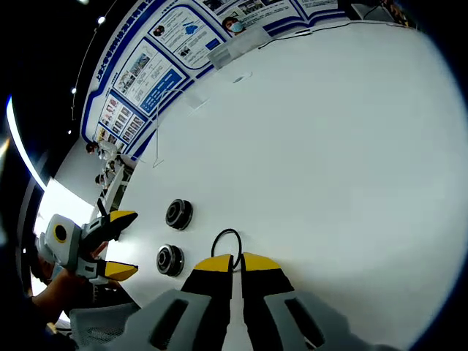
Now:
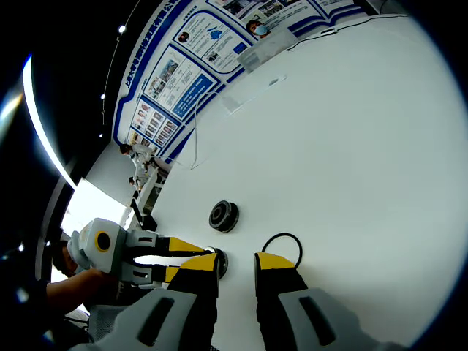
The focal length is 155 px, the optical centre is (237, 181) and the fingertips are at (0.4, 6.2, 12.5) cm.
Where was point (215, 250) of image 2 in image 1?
[171, 247]
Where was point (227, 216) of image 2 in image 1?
[181, 214]
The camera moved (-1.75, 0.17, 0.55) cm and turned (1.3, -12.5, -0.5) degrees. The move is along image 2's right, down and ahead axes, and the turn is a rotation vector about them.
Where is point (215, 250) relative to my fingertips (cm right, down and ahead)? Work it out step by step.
Same point in image 1: (171, 247)
Lens distortion: too large to triangulate
Estimated depth ~ 16.9 cm
Right of the camera ~ -2.6 cm
Down from the camera ~ 8.2 cm
From the fingertips = (right, down, depth) - fingertips = (-2.6, 8.2, 16.9) - (0.4, 6.2, 12.5) = (-3.0, 2.0, 4.4) cm
Between the fingers? no
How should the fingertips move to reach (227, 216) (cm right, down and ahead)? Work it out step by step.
Same point in image 1: (181, 214)
Lens distortion: too large to triangulate
Estimated depth ~ 18.7 cm
Right of the camera ~ -1.1 cm
Down from the camera ~ 4.4 cm
From the fingertips = (right, down, depth) - fingertips = (-1.1, 4.4, 18.7) - (0.4, 6.2, 12.5) = (-1.5, -1.8, 6.2) cm
Between the fingers? no
